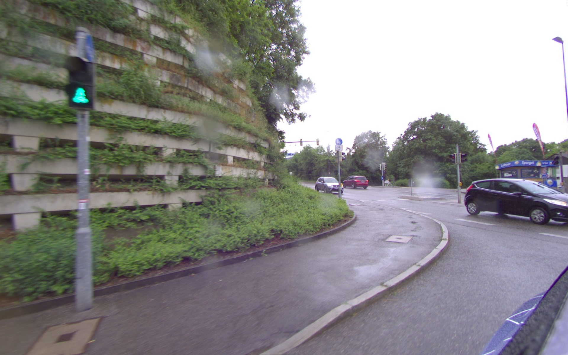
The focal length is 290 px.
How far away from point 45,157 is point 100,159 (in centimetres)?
76

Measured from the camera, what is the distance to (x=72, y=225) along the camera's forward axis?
15.4ft

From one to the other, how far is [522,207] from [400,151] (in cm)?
4980

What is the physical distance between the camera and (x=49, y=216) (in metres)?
4.48

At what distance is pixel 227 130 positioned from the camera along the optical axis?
830 centimetres

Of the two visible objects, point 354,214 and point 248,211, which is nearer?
point 248,211

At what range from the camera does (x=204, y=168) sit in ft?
22.8

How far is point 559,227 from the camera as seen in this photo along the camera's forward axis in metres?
8.77

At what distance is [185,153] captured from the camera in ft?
21.8

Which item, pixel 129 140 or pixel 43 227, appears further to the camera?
pixel 129 140

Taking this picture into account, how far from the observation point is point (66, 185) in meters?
5.05

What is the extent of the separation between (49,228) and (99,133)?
73.5 inches

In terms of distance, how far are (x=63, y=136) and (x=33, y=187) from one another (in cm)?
96

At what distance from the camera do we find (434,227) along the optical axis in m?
7.97

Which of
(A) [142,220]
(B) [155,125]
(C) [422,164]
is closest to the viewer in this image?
(A) [142,220]

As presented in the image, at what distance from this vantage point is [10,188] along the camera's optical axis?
14.4 feet

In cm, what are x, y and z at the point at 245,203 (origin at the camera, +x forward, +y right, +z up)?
(694, -83, -67)

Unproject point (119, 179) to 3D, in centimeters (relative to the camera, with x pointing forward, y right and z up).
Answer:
(582, -320, -11)

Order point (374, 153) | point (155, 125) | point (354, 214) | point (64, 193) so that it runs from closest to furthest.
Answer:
point (64, 193) < point (155, 125) < point (354, 214) < point (374, 153)

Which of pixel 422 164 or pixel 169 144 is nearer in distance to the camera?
pixel 169 144

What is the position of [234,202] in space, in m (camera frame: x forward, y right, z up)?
(6.86, -1.06, -0.64)

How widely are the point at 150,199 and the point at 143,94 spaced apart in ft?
7.15

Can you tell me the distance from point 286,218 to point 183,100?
365cm
